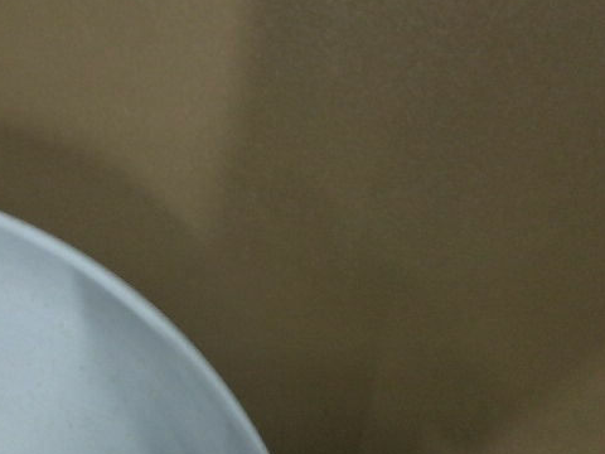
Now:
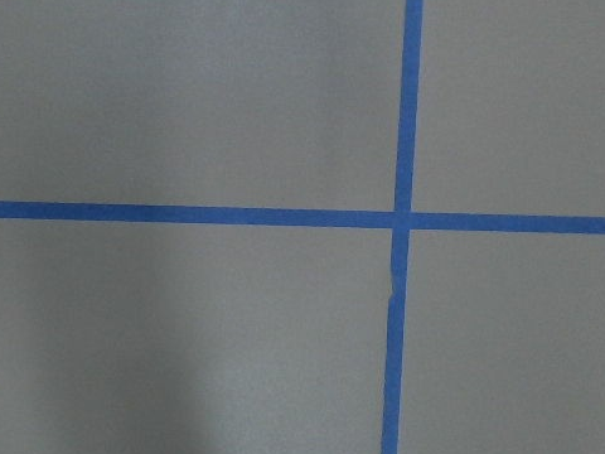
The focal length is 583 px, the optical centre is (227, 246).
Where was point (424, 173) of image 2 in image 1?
out of view
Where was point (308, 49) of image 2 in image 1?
out of view
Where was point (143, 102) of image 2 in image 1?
out of view
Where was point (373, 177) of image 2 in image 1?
out of view
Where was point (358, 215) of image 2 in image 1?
out of view
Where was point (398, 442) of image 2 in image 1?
out of view
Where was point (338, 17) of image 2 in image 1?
out of view
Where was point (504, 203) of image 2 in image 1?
out of view
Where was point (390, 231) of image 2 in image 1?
out of view
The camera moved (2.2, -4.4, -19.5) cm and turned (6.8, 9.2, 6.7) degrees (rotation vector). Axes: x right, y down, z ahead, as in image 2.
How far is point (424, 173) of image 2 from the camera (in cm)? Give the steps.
Match in image 1: out of view, so can't triangulate
Estimated depth ~ 33.9 cm
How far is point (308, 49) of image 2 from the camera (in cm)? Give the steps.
Match in image 1: out of view, so can't triangulate
Estimated depth ~ 33.4 cm
